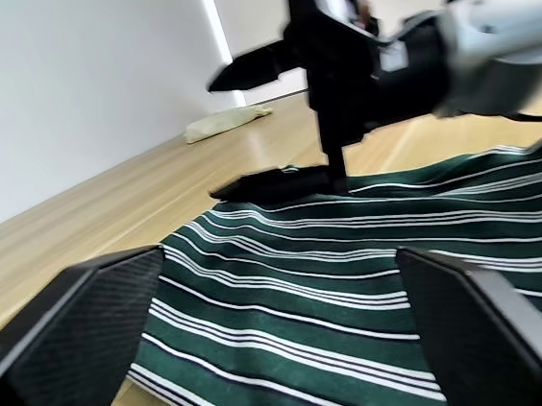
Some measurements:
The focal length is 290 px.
Operator: Tell me the distance between the camera and point (33,53). No need to be exact. Reply in plain English.
Robot: It's 0.58 m away.
Operator: Work out how far point (114,336) is from point (426,172). No need to be exact. Reply in plain English.
Robot: Best guess: 0.25 m.
Operator: From this vantage point, how far off is point (465,304)? No need to be exact. Reply in plain English.
Robot: About 0.06 m from the camera.
Operator: what depth is point (57,118) at
No need to be exact. Reply in plain English.
Robot: It's about 0.62 m away.
Operator: Of the two, point (426,172) and point (520,2), which one is farther back? Reply in plain English.
Robot: Probably point (426,172).
Operator: Is it point (441,35) or point (114,336) that's closer to the camera? Reply in plain English.
Robot: Point (114,336) is in front.
Operator: What is the true 3D distance from point (33,53) to point (57,118)? No need to be exact. Reply in plain English.
Robot: roughly 0.12 m
